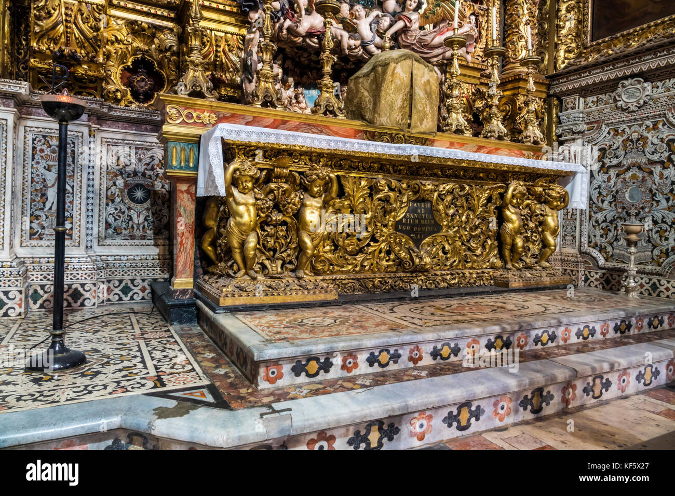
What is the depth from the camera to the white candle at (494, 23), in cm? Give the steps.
Opposite edges: (494, 6), (494, 40)
Physical size across the line of sight ≈ 35.7 cm
Size in the image = 40 - 6 = 34 px
Focal length ≈ 430 px
Depth = focal length × physical size / size in the image = 430 × 35.7 / 34 = 451.5 cm
